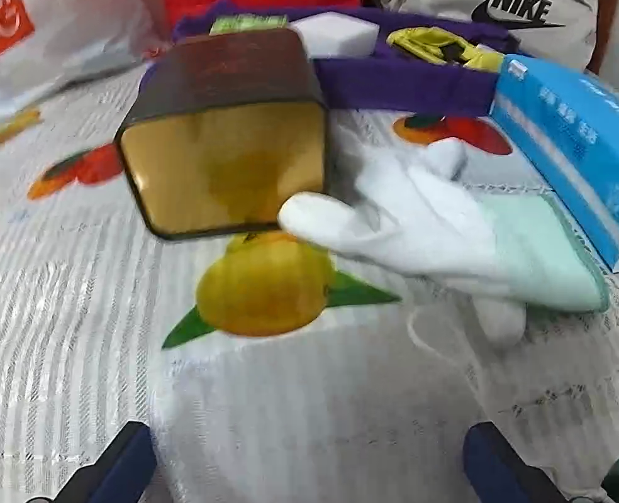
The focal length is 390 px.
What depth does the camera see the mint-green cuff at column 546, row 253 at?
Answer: 5.5 in
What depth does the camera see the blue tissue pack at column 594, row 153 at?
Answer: 6.2 in
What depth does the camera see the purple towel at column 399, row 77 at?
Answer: 9.4 in
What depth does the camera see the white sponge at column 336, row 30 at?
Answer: 10.5 in
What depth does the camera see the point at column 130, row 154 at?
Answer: 5.2 in
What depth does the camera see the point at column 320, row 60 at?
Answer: 9.1 in
